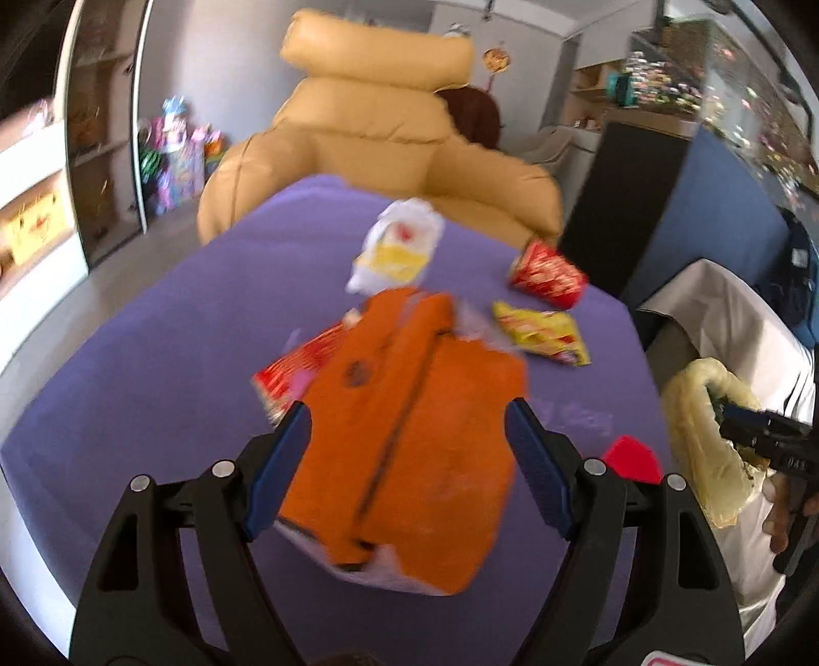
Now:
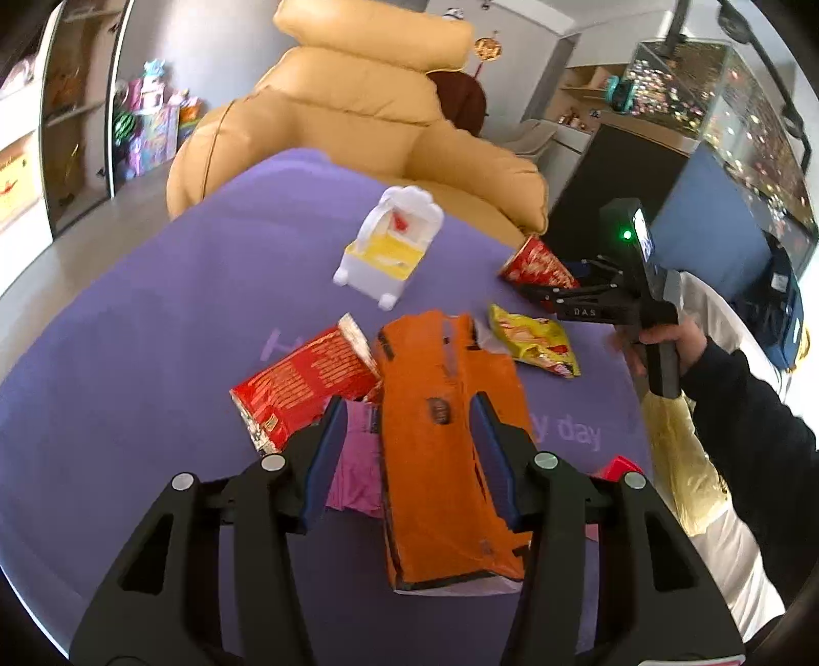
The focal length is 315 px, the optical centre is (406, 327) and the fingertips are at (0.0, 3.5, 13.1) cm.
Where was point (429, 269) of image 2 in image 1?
[437, 274]
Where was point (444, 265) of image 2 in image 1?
[451, 269]
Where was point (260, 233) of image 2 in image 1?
[281, 253]
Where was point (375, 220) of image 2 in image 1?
[379, 232]
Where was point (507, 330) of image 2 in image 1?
[507, 323]
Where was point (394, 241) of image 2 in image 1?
[400, 250]
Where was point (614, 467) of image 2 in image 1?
[618, 448]
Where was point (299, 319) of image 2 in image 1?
[317, 320]
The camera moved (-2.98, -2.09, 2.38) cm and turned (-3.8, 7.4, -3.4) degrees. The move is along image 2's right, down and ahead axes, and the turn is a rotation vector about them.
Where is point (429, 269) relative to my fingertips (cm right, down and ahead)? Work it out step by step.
Same point in image 1: (437, 274)
Lens distortion: small
With the camera's turn undone = (437, 274) rotated by (3.8, -7.4, 3.4) degrees = (400, 253)
Disparity in x = 400 - 429 = -29 px
Pixels from centre = 400 - 406 = -6 px
Depth = (focal length · move right - pixels from centre · move ahead) / disparity = (315 · (-2.98) - (-6) · 2.38) / (-29) = (-938.7 - (-14.28)) / (-29) = -924.42 / (-29) = 31.9 cm
Right of the camera = (x - centre x) · depth / focal length = (429 - 406) · 31.9 / 315 = 2.3 cm
Down from the camera = (y - centre y) · depth / focal length = (269 - 327) · 31.9 / 315 = -5.9 cm
Offset = (right, down, depth) - fingertips = (2.3, -5.9, 31.9) - (0.0, 3.5, 13.1) = (2.3, -9.4, 18.8) cm
Between the fingers? no
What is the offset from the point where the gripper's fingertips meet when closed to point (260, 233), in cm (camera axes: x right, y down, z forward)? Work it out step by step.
Same point in image 1: (281, 253)
Lens distortion: too large to triangulate
Depth by eye ≈ 25.5 cm
Right of the camera ≈ -13.2 cm
Down from the camera ≈ -8.5 cm
Offset = (right, down, depth) - fingertips = (-13.2, -8.5, 25.5) - (0.0, 3.5, 13.1) = (-13.2, -12.0, 12.4) cm
Between the fingers? no
